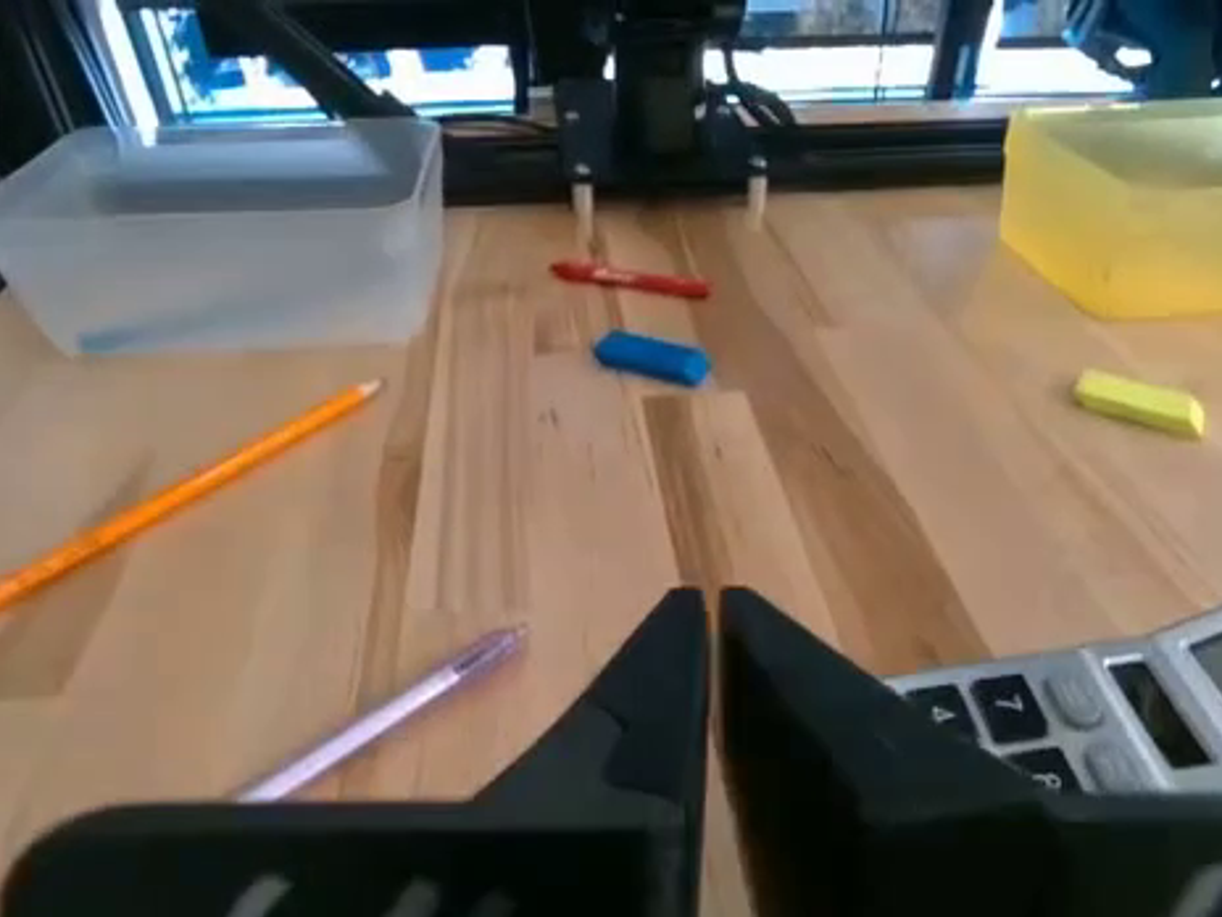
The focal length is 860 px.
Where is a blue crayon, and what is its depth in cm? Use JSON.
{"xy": [636, 354], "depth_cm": 37.3}
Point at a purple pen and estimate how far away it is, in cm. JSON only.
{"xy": [496, 646], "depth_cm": 24.9}
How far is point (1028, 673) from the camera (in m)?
0.22
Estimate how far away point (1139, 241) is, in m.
0.39
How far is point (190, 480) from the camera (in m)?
0.30
